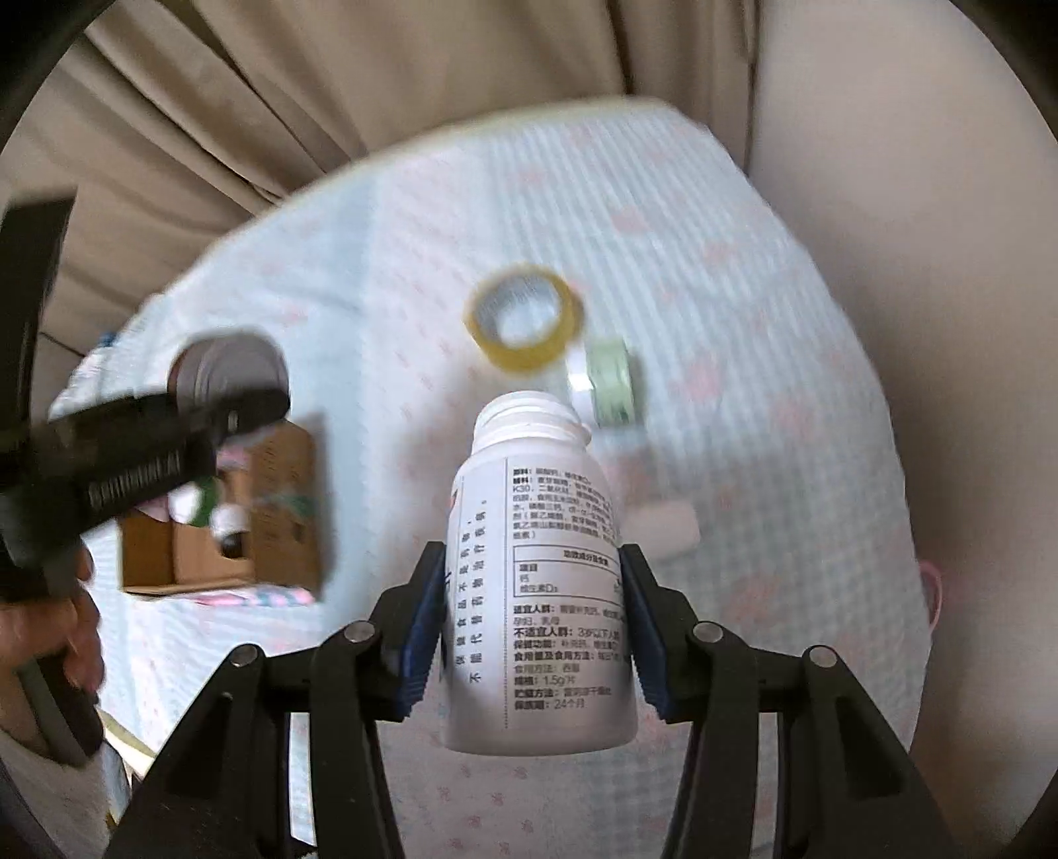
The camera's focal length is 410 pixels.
- the yellow tape roll width, estimated (m): 0.09
- farther target (the yellow tape roll, the cardboard box): yellow tape roll
- 3D distance between the cardboard box at [273, 496] and the white bottle at [537, 666] (m): 0.33
- range to the white bottle (m): 0.08
